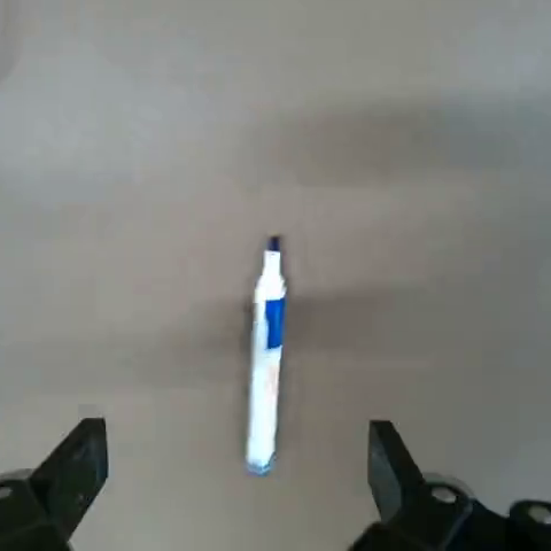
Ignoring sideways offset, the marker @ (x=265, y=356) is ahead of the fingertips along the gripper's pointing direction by 0.084 metres.
